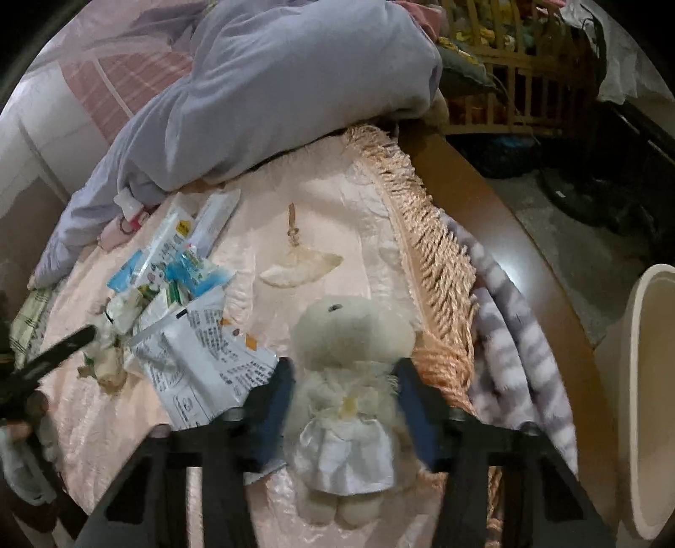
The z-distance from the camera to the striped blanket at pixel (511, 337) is 0.109 meters.
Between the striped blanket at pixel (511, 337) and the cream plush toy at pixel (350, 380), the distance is 0.082 meters.
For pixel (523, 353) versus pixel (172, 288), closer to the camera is pixel (523, 353).
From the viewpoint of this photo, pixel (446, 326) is 0.127 meters away.
